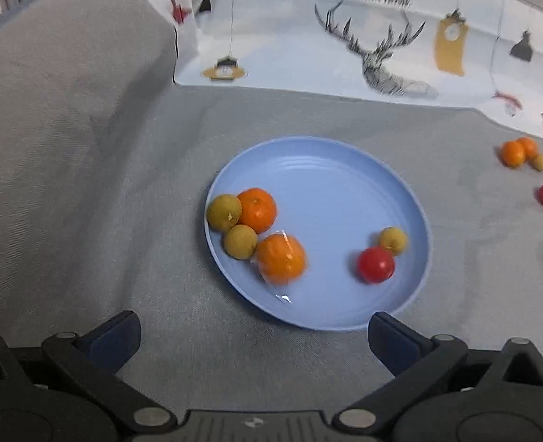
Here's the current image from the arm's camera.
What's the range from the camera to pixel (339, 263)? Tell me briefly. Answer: The distance between the lens and pixel (339, 263) is 29.0 cm.
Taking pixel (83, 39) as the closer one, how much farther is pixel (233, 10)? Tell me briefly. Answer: From the viewpoint, pixel (233, 10) is farther than pixel (83, 39) by approximately 25.6 cm.
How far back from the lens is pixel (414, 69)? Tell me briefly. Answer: Pixel (414, 69) appears at a camera distance of 51.8 cm.
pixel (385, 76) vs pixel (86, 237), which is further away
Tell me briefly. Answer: Ranking pixel (385, 76) and pixel (86, 237) by depth, the farther comes out as pixel (385, 76).
